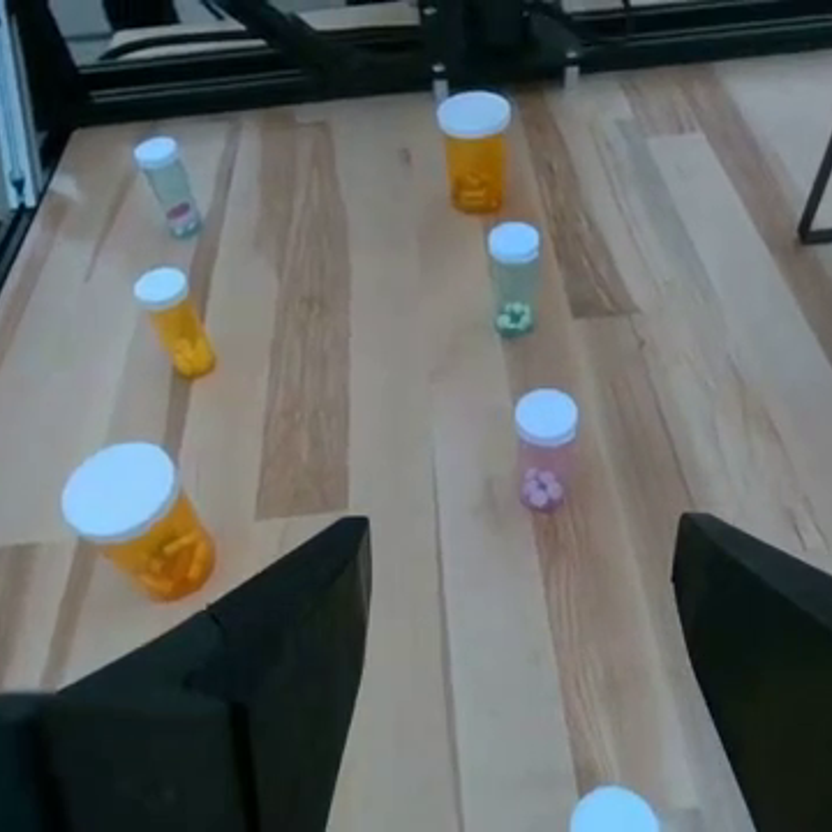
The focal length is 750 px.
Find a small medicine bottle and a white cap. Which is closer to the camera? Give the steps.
Small medicine bottle: at (156, 153), depth ≈ 47.5 cm
White cap: at (119, 493), depth ≈ 30.1 cm
Comparison: 30.1 < 47.5
Closer to the camera: white cap
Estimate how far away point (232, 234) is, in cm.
51.5
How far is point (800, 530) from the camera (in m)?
0.346
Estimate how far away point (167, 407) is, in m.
0.418
